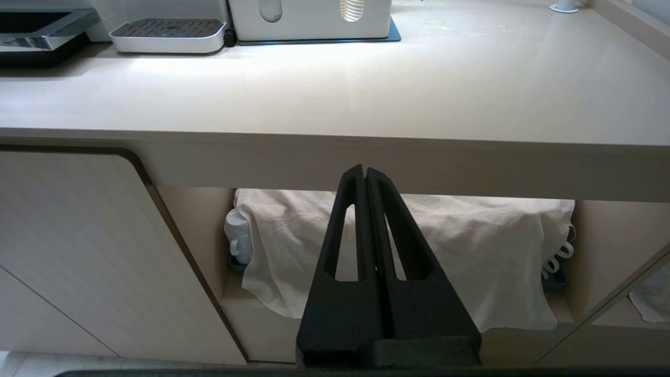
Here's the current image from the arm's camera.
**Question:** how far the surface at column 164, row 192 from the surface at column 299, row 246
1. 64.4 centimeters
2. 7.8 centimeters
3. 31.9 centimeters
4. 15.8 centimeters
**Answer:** 3

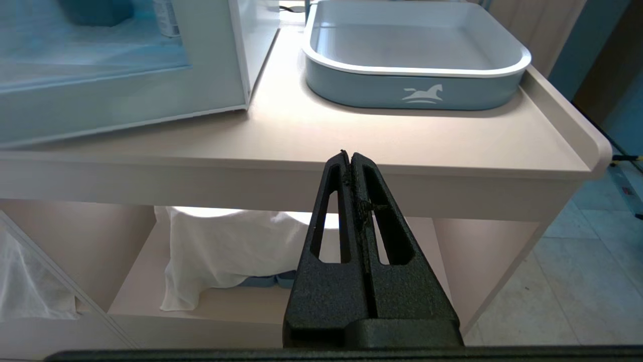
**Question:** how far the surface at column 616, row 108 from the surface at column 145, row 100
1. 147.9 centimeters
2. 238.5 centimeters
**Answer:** 2

